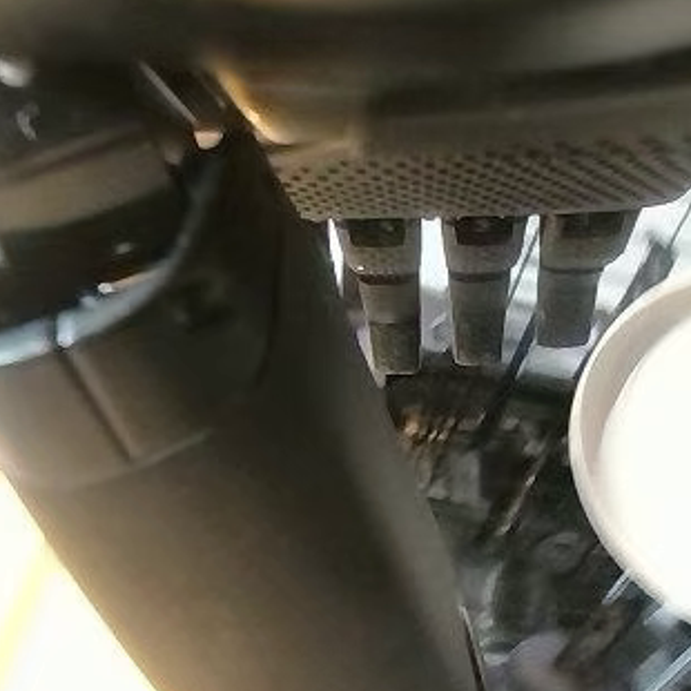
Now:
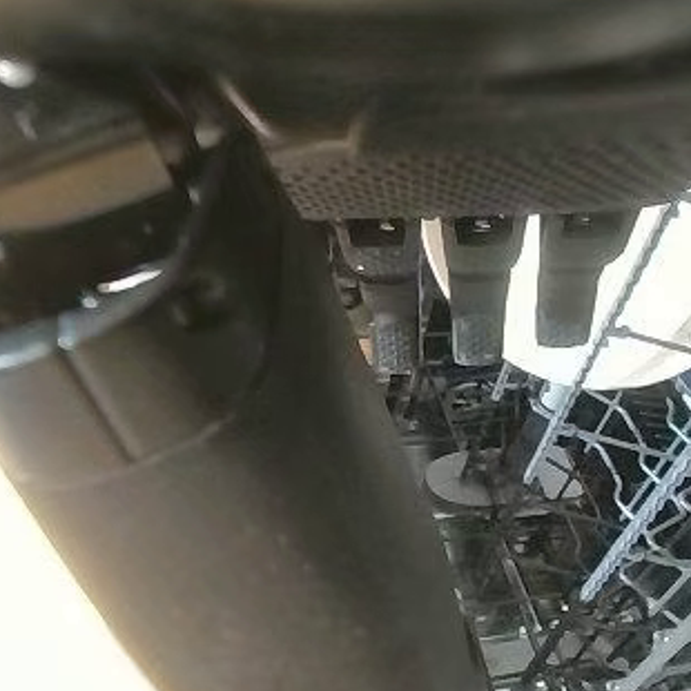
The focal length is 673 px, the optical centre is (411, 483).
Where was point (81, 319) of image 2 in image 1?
on the gripper
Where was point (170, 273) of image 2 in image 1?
on the gripper
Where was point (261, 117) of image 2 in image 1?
on the gripper
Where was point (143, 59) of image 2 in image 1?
on the gripper
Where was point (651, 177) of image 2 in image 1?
on the gripper
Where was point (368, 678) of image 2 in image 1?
on the gripper
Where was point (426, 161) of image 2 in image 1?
on the gripper
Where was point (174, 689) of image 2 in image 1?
on the gripper
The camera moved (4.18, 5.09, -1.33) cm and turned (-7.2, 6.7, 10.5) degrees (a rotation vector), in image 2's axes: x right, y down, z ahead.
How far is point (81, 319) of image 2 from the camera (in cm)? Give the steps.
Same point in image 1: it moves with the camera, so can't triangulate
Depth by eye ≈ 4.1 cm
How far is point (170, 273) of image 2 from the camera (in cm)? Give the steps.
Same point in image 1: it moves with the camera, so can't triangulate
Depth by eye ≈ 4.2 cm
